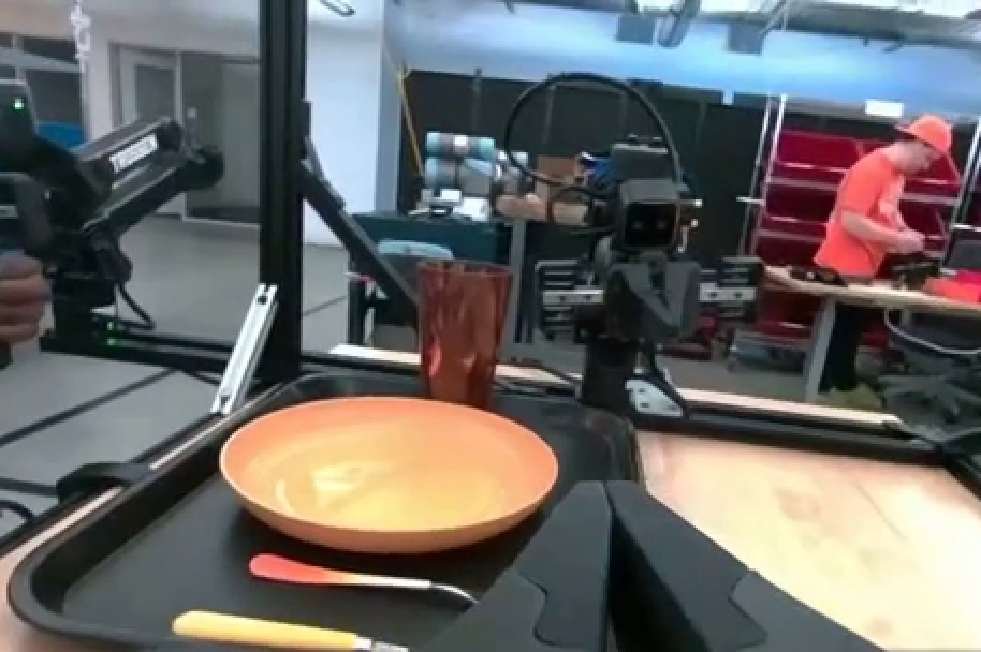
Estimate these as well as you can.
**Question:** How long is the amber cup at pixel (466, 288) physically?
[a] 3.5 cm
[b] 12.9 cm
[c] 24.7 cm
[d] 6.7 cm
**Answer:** b

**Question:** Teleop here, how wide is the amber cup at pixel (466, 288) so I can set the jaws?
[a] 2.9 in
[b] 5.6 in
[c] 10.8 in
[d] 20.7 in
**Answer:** a

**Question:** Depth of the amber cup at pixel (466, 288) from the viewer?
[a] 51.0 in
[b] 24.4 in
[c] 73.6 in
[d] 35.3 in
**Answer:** b

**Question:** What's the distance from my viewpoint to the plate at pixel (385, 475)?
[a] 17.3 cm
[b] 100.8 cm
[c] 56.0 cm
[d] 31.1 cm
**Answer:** c

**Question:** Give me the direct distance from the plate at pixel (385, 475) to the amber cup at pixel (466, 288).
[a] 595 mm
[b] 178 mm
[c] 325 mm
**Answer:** b

